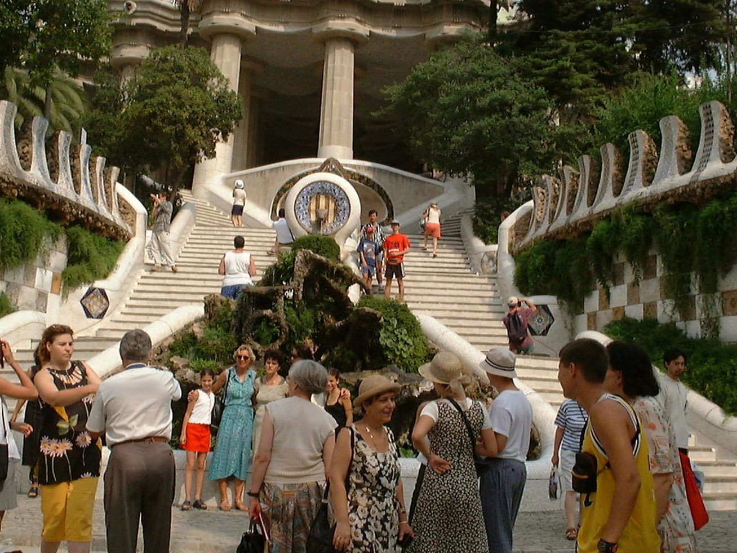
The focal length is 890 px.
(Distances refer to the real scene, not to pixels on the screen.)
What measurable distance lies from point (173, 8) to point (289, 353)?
1091 inches

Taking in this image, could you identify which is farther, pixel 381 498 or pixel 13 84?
pixel 13 84

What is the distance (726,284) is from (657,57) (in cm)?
1520

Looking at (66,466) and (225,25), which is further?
(225,25)

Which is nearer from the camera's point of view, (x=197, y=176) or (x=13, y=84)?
(x=13, y=84)

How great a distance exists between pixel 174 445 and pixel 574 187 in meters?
9.91

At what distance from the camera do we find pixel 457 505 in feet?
15.6

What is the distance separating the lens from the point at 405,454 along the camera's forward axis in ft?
35.1

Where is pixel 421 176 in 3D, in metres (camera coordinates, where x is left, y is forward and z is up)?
(-1.86, 31.33, 3.52)

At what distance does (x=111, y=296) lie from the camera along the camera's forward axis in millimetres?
16550

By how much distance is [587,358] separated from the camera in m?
3.64

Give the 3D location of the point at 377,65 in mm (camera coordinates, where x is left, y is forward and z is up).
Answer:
(-397, 37501, 8930)

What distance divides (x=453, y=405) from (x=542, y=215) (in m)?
14.1

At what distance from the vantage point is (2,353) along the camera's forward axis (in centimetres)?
523

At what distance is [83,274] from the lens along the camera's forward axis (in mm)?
16590

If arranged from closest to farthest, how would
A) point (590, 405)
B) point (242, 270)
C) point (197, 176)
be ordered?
point (590, 405)
point (242, 270)
point (197, 176)

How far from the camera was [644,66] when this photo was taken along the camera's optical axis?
2631cm

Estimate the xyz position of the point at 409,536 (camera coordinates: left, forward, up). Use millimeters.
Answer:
(-210, 4497, -1317)

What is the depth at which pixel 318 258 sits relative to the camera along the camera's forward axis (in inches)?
495

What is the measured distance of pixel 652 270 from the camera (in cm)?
1410

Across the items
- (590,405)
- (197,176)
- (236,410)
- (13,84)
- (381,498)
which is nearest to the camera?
(590,405)

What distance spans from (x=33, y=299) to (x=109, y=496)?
12.0 m

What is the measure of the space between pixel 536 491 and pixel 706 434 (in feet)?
10.9
